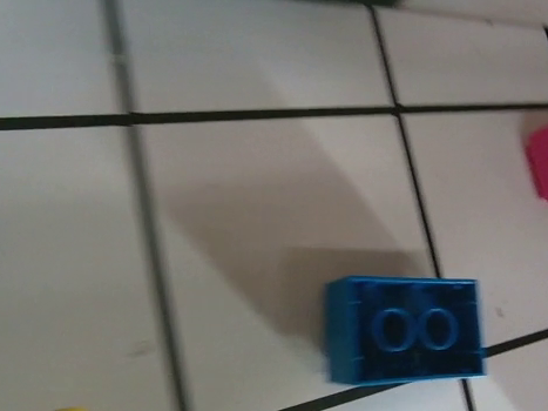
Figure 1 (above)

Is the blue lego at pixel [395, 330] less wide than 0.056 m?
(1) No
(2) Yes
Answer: 2
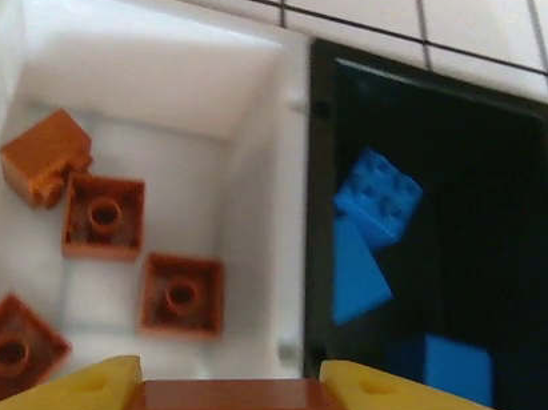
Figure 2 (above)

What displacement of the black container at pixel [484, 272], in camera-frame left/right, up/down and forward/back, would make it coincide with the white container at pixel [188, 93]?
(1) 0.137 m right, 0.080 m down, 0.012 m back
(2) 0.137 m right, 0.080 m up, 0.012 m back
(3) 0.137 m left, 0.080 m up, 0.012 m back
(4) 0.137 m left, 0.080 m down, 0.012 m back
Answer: 3
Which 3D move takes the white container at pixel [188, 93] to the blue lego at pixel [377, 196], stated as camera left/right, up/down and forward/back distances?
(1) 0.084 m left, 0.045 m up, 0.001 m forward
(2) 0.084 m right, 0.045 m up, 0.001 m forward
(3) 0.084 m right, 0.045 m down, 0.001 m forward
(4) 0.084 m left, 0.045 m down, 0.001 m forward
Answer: 3
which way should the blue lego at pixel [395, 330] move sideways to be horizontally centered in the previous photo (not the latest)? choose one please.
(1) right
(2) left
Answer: 2
